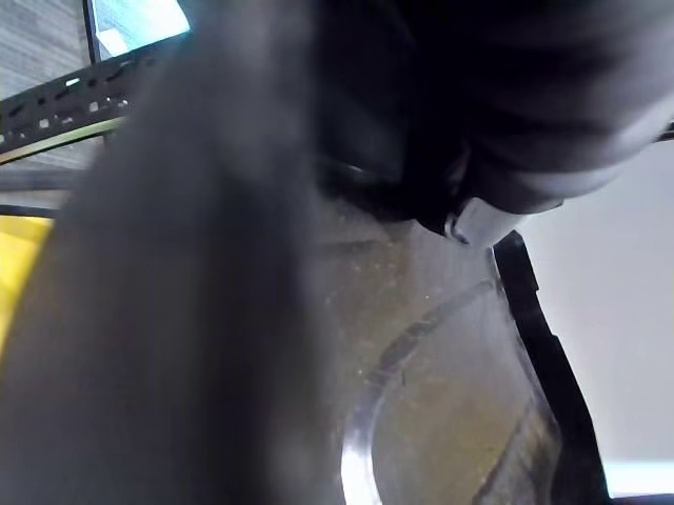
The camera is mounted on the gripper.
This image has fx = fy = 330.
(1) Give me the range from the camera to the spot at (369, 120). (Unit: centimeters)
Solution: 7.0
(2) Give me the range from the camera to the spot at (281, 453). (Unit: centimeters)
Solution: 5.6
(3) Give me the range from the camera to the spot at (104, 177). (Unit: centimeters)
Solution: 6.5
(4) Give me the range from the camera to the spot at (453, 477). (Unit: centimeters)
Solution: 8.7
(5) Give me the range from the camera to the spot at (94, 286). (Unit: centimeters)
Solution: 5.8
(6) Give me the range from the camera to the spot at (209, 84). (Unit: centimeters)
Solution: 6.4
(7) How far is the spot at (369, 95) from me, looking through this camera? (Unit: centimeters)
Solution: 6.7
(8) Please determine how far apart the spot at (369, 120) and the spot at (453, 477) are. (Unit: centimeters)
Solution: 9.2
